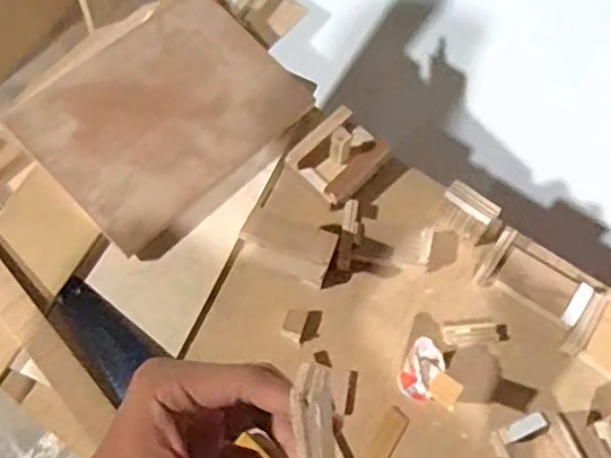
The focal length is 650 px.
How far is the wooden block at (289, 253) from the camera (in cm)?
74.5
